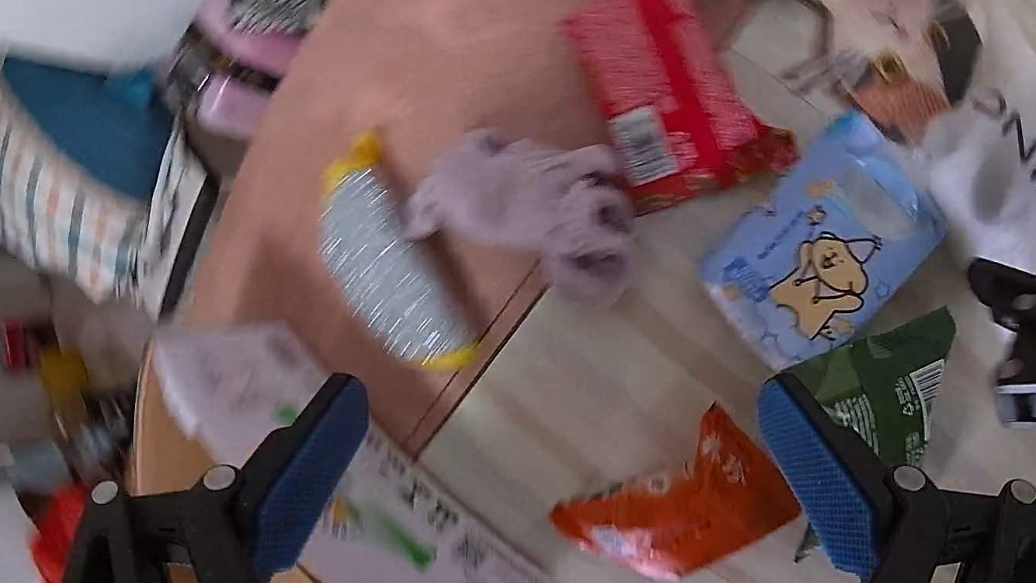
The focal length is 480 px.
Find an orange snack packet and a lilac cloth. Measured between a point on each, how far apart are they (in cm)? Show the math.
Orange snack packet: at (675, 522), depth: about 21.7 cm
Lilac cloth: at (524, 196), depth: about 24.0 cm
Gap in the image plane: about 19.0 cm
Depth gap = 24.0 - 21.7 = 2.3 cm
Total distance = sqrt(gap in the image plane^2 + depth gap^2) = sqrt(19.0^2 + 2.3^2) = 19.1 cm
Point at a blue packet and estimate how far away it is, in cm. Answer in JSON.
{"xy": [804, 270], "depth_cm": 19.3}
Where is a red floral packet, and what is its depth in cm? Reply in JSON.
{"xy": [683, 133], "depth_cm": 22.9}
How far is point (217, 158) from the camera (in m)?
0.886
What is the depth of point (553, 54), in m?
0.256
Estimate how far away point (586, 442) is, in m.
0.255
